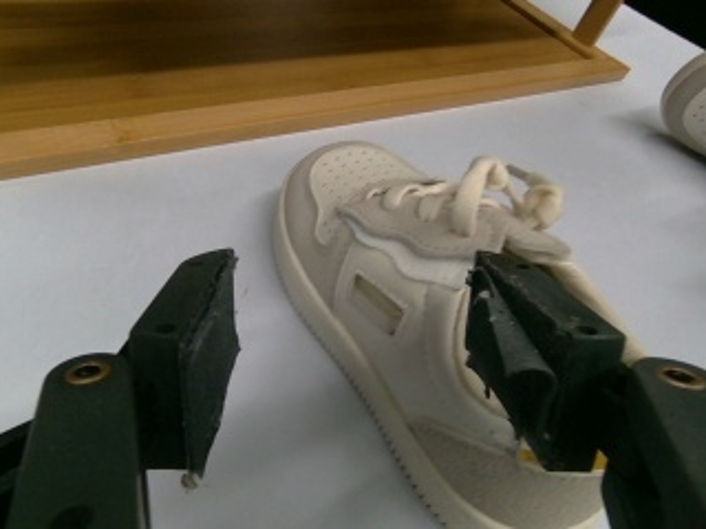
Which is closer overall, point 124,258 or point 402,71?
point 124,258

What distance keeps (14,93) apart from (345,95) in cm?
17.3

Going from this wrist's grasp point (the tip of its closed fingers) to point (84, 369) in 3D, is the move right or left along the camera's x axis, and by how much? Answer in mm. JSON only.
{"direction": "left", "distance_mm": 39}

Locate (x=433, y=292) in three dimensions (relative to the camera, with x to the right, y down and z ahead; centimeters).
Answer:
(2.1, 0.7, 12.7)

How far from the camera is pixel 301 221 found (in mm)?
178

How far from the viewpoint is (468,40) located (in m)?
0.378

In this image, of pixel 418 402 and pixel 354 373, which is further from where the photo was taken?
pixel 354 373

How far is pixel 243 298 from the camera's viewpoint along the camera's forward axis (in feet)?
0.607

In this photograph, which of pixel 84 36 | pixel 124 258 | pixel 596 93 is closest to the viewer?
pixel 124 258

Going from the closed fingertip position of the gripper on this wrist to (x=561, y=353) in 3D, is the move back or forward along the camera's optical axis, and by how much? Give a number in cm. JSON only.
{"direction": "back", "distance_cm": 3.9}

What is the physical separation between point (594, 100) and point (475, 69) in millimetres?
96

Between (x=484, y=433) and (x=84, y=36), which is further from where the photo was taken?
(x=84, y=36)

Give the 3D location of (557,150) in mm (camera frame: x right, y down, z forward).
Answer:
(127, -71, 312)

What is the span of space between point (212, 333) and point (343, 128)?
214 mm

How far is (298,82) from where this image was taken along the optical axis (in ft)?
0.935

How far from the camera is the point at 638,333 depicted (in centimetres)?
22.6

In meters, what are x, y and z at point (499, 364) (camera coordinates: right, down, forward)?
(0.025, 0.018, 0.086)

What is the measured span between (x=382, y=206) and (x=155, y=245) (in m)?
0.099

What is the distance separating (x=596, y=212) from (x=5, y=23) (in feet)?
1.155

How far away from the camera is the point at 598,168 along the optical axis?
30.9 centimetres

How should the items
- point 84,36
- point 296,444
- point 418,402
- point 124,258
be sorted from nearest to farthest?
point 418,402, point 296,444, point 124,258, point 84,36

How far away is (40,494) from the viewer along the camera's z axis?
0.046 metres

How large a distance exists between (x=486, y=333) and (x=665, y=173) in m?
0.299

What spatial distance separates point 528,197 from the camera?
0.141 m

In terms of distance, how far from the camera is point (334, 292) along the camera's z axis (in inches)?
6.34

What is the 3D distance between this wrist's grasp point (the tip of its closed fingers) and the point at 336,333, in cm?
5.3

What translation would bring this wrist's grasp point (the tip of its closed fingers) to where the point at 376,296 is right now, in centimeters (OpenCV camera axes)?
(0.7, 0.2, 3.1)
